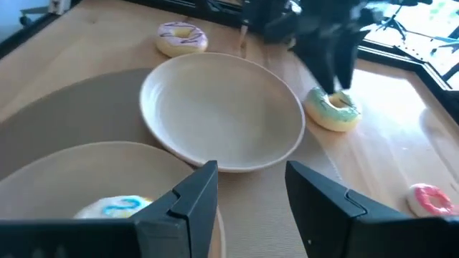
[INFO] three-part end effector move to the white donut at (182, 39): left 3.5 in; up 2.4 in; forward 11.3 in
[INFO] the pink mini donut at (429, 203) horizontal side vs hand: right
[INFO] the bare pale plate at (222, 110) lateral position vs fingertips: left 1.0 in
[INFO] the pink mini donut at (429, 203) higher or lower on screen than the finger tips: lower
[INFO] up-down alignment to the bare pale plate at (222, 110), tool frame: down 1.0 in
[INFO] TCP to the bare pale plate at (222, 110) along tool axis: 7.7 in
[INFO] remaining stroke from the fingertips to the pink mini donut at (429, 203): 4.7 in
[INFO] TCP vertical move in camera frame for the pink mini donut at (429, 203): down
